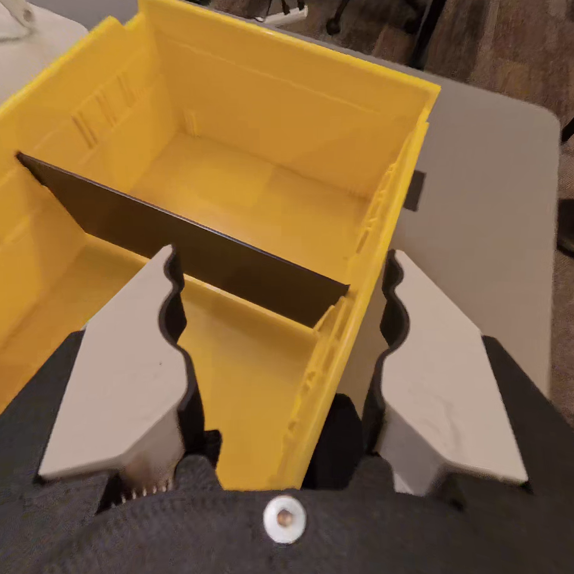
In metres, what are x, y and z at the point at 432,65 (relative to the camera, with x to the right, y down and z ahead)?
(0.642, -0.985, 1.524)

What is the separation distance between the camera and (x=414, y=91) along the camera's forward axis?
8.47 inches

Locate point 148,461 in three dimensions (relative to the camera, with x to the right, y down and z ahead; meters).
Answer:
(-0.026, 0.032, 0.065)

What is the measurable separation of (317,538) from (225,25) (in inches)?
10.85

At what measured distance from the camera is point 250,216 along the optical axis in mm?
279

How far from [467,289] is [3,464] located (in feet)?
0.940

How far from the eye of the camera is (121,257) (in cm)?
25.3

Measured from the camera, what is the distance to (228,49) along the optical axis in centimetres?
23.7

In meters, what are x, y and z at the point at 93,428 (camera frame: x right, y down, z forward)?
(-0.036, 0.026, 0.066)

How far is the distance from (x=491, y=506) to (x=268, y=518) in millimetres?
35

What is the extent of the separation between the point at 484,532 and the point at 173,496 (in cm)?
4.5

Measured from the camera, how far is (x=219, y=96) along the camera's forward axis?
27.0 cm

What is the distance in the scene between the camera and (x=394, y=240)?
286 mm

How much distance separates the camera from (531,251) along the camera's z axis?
0.292 m

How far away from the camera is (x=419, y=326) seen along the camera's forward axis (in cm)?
9.1

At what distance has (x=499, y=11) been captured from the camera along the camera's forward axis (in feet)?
5.729
